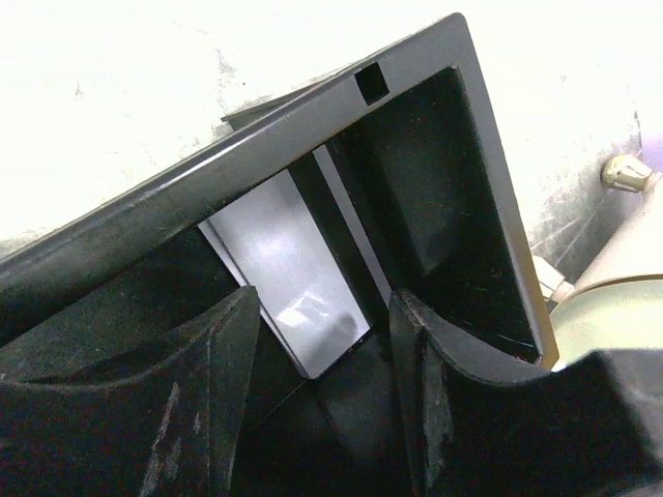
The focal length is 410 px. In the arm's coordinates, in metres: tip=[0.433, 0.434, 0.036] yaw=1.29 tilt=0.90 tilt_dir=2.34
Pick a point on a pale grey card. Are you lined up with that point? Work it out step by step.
Pale grey card: pixel (280, 269)
Going straight down, the gripper lands at: (306, 281)
Error right in the picture ≈ -0.012 m
Error up in the picture ≈ 0.006 m
Picture right, in the arm's axes = (cos(yaw), sin(yaw)) = (cos(1.29), sin(1.29)) = (0.277, 0.961)
Picture up, in the arm's axes = (-sin(yaw), cos(yaw)) = (-0.961, 0.277)
Move = error right × picture right + error up × picture up = -0.012 × (0.277, 0.961) + 0.006 × (-0.961, 0.277) = (-0.009, -0.010) m
Goal = tip + move = (0.433, 0.434) + (-0.009, -0.010) = (0.424, 0.424) m
Distance to move = √((-0.009)² + (-0.010)²) = 0.013 m
Lined up (within 0.02 m)? 0.013 < 0.02, so yes
